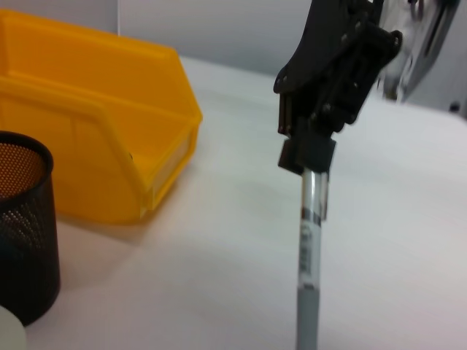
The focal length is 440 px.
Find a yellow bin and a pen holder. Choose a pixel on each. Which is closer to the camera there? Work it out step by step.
Yellow bin: pixel (114, 107), depth ≈ 45.4 cm
Pen holder: pixel (30, 270), depth ≈ 27.5 cm
Compare the depths: 27.5 < 45.4
Closer: pen holder
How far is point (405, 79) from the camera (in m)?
1.89
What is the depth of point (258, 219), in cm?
42.5
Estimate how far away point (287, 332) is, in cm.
32.2
